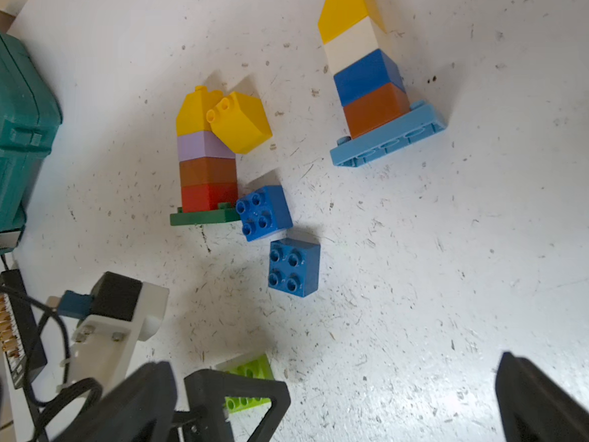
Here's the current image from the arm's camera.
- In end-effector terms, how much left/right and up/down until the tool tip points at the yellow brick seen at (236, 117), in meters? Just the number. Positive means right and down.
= [-0.071, -0.022]
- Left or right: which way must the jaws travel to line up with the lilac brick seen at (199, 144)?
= left
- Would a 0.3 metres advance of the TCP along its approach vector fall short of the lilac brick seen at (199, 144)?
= No
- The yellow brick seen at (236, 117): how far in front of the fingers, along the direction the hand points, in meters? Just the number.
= 0.183
